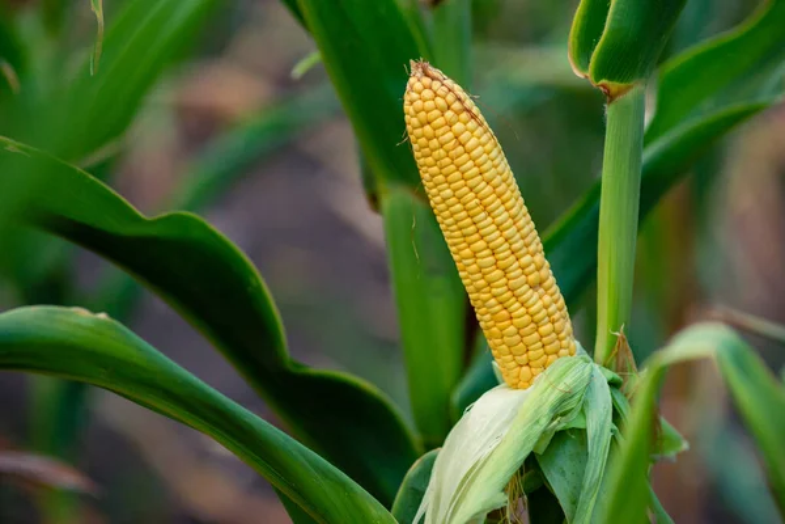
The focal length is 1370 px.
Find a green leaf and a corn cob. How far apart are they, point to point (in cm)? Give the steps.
Green leaf: pixel (588, 210), depth ≈ 81.8 cm
Corn cob: pixel (487, 227), depth ≈ 68.6 cm
Difference across the image ≈ 7.0 cm
Depth difference = 81.8 - 68.6 = 13.2 cm
Straight-line distance = sqrt(difference across the image^2 + depth difference^2) = sqrt(7.0^2 + 13.2^2) = 14.9 cm
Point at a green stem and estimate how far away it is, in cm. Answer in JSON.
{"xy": [618, 219], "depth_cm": 70.3}
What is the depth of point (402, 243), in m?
0.832
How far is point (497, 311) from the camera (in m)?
0.703
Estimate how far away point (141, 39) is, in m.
0.811
